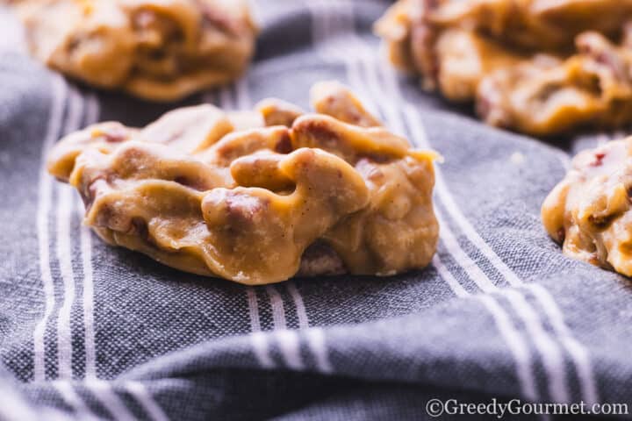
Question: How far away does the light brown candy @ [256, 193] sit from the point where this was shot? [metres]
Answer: roughly 0.201 metres

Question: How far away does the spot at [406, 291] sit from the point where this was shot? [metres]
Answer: roughly 0.207 metres

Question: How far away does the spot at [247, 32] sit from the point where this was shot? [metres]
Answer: roughly 0.283 metres

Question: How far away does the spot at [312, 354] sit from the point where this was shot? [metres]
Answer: roughly 0.182 metres

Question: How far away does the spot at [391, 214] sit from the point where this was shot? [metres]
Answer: roughly 0.209 metres

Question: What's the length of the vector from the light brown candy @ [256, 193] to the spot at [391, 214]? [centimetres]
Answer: roughly 2.4 centimetres

